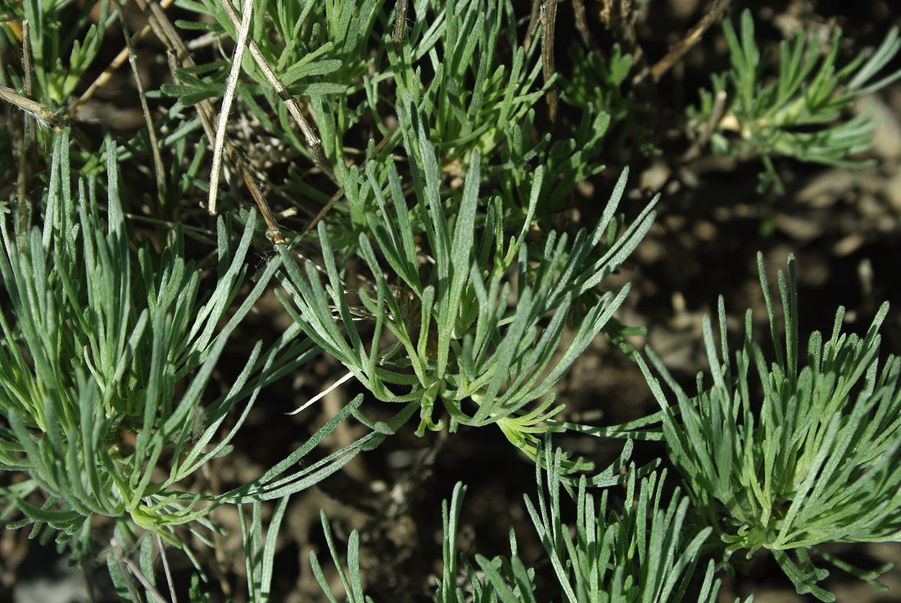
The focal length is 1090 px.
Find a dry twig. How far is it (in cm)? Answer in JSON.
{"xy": [144, 109], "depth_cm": 17.2}
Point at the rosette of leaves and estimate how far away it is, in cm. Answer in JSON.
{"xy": [573, 556], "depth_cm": 15.4}
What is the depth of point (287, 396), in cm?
23.2
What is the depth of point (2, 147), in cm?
18.5
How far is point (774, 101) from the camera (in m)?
0.23
